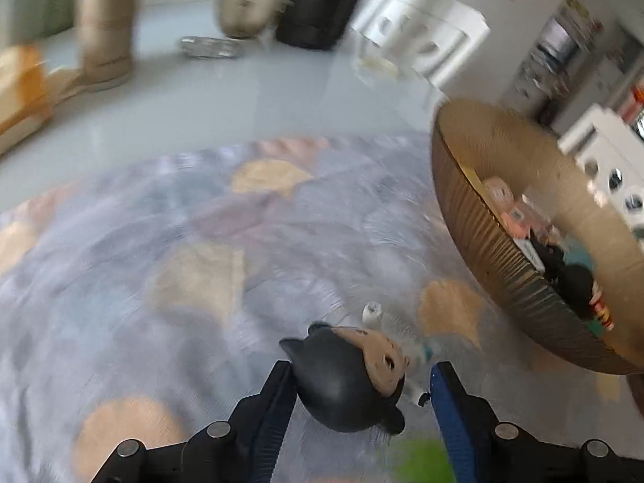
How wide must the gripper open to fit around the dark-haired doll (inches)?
1.5 in

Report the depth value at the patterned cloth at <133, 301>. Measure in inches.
5.0 in

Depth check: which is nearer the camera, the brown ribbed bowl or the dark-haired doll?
The dark-haired doll

